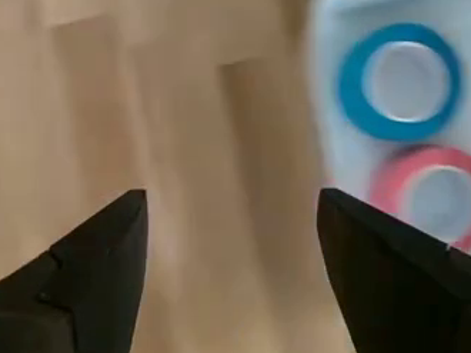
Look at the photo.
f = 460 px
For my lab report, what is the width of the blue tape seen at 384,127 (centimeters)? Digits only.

6.2

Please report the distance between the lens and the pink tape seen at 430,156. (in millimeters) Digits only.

244

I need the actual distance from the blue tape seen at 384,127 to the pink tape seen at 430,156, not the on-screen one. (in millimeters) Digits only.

28

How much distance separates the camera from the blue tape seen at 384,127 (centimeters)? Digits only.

24.6

